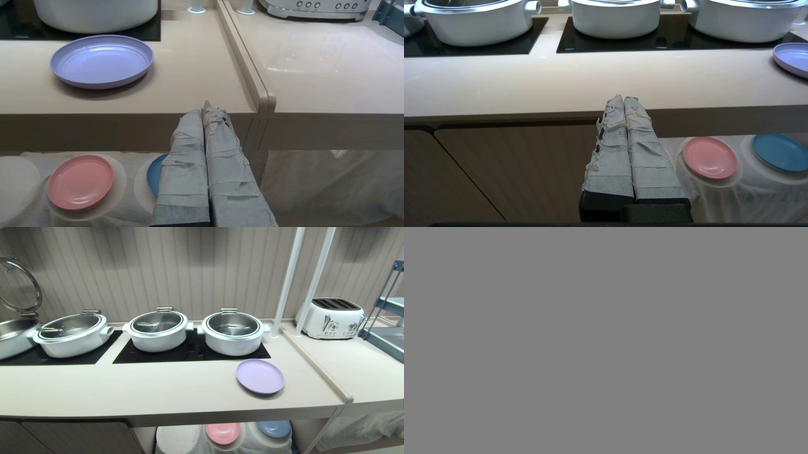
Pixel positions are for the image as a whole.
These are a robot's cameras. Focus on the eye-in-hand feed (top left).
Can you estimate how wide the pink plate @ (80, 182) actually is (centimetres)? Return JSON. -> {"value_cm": 19.6}
